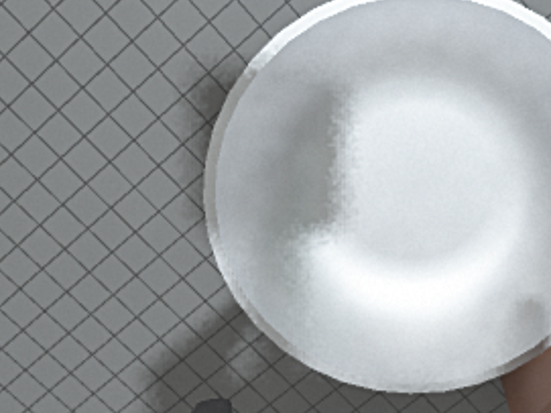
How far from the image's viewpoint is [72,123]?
251 mm

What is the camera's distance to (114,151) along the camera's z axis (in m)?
0.253

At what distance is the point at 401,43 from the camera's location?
0.227m

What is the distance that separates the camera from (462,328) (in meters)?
0.246

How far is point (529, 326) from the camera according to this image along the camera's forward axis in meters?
0.237

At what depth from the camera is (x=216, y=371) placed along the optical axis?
10.68 inches

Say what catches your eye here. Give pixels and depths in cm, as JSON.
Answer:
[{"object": "bowl", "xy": [417, 188], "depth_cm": 24.3}]
